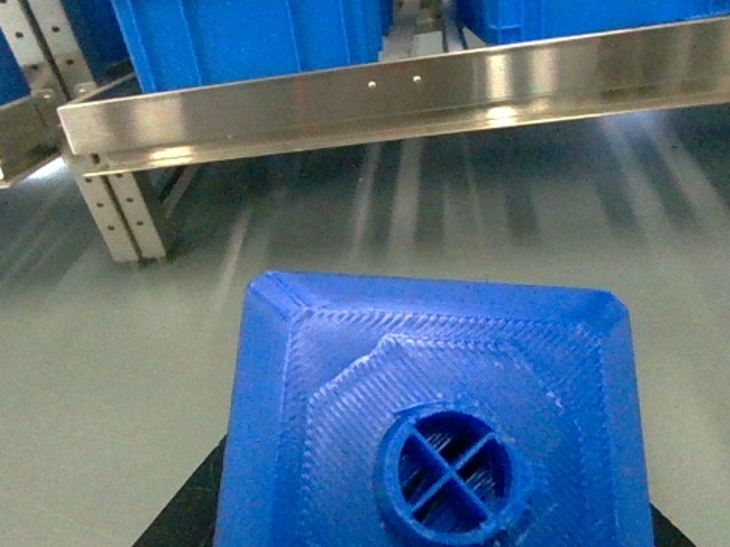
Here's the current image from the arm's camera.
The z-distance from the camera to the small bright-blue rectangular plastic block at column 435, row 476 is 6.3 cm.
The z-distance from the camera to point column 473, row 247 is 109.7 cm.
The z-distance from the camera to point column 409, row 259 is 109.7 cm.
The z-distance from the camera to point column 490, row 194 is 123.2 cm.
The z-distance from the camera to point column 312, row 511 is 6.1 cm.
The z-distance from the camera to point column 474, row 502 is 6.2 cm.
